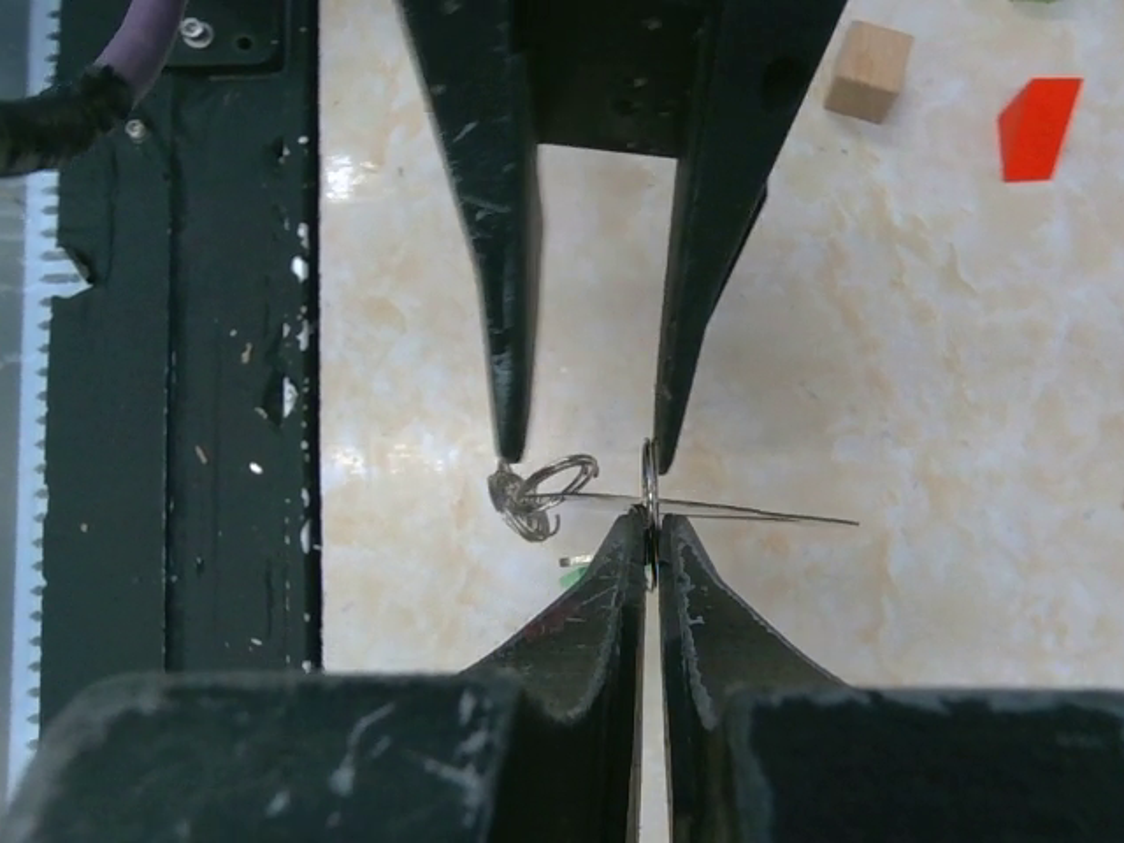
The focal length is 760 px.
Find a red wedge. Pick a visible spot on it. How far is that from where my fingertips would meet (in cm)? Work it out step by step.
Where the fingertips would meet: pixel (656, 532), depth ≈ 14.9 cm
Red wedge: pixel (1040, 129), depth ≈ 35.7 cm
Forward = object depth - fingertip depth = 35.7 - 14.9 = 20.8 cm
Right of the fingertips ≈ 17.6 cm
Down from the fingertips ≈ -16.2 cm
Straight-line distance = √(forward² + right² + down²) = √(20.8² + 17.6² + (-16.2)²) = 31.7 cm
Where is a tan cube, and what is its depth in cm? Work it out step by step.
Location: (866, 72)
Edge pixels: (837, 63), (903, 82)
Span in the image = √((903 - 837)² + (82 - 63)²) = 69 px
Actual span ≈ 3.1 cm
Distance from the camera = focal length × actual span / span in the image = 760 × 3.1 / 69 = 34.1 cm
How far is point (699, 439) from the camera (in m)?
0.358
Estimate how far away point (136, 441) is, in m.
0.341
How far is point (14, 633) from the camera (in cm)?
33.3
